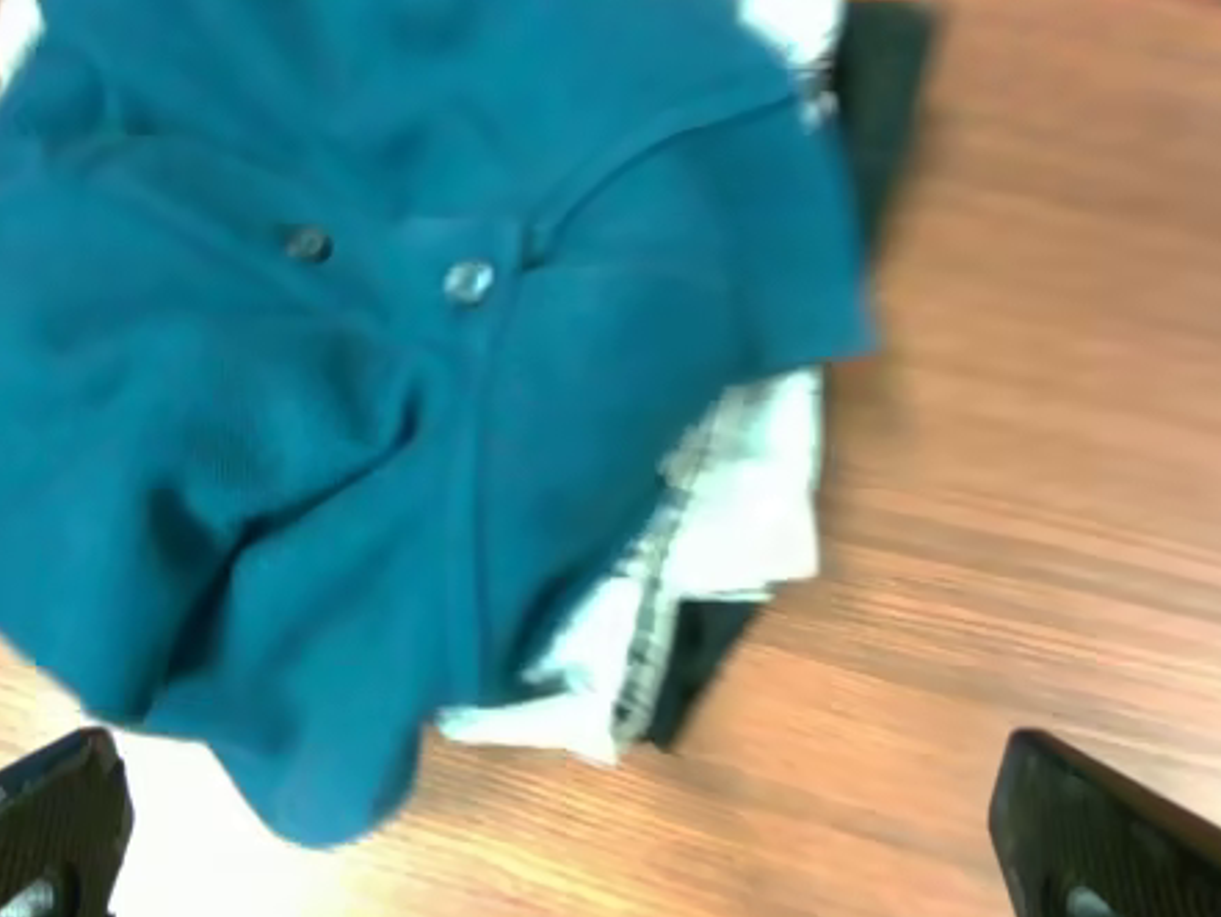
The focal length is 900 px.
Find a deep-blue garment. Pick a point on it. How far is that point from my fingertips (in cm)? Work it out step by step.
Where the fingertips would meet: at (558, 775), depth ≈ 9.5 cm
Deep-blue garment: at (319, 374), depth ≈ 20.9 cm
Ahead = object depth - fingertip depth = 20.9 - 9.5 = 11.4 cm
Right of the fingertips ≈ -5.7 cm
Down from the fingertips ≈ -5.3 cm
Total distance = √(ahead² + right² + down²) = √(11.4² + (-5.7)² + (-5.3)²) = 13.8 cm
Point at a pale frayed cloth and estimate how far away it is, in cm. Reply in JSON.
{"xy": [747, 498], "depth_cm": 24.7}
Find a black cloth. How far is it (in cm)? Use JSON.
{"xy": [882, 70], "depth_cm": 28.0}
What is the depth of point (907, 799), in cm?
29.3
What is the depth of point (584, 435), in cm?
20.2
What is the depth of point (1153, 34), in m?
0.34
